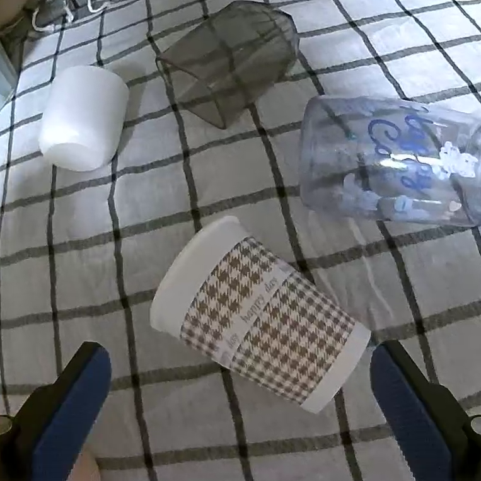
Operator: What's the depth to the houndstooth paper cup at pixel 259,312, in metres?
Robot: 0.168 m
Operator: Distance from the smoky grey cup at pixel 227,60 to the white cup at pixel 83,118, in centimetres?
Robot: 10.9 cm
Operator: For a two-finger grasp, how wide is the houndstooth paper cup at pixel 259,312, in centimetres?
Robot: 5.8 cm
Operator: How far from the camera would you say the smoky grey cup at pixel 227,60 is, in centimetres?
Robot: 24.0 cm
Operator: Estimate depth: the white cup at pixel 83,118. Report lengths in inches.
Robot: 9.9 in
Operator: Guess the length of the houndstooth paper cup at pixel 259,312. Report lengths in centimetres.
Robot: 9.5 cm
